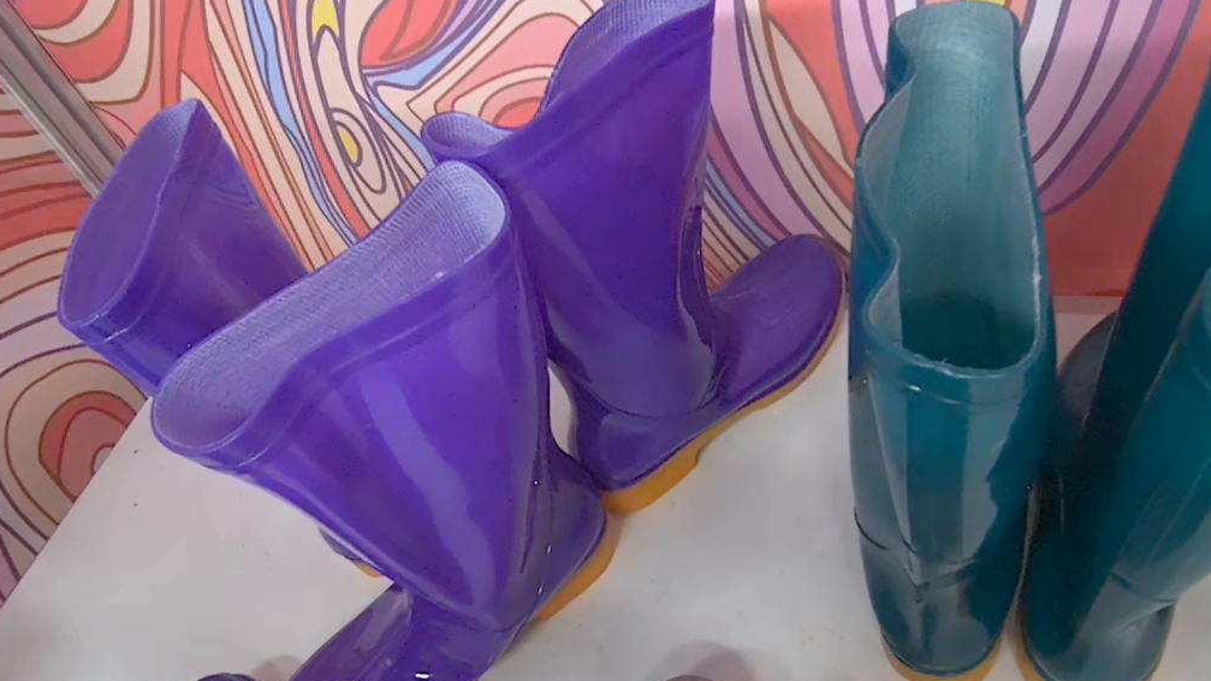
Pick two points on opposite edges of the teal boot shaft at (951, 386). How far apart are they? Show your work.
Physical size: about 28.4 cm
Edges: (951, 4), (951, 676)
Size in pixels = 676 - 4 = 672 px
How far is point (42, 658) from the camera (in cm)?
60.4
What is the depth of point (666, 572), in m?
0.512
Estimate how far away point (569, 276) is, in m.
0.384
